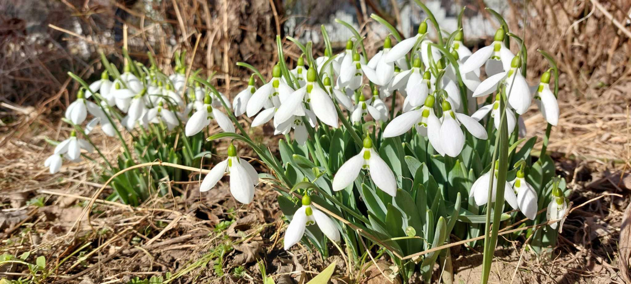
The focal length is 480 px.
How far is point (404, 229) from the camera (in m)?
0.299
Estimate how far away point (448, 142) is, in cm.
23.8
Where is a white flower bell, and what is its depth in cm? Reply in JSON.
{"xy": [311, 100], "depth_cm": 24.5}
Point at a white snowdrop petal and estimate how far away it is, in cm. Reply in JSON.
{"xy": [382, 173], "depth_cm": 23.9}
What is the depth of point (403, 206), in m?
0.282
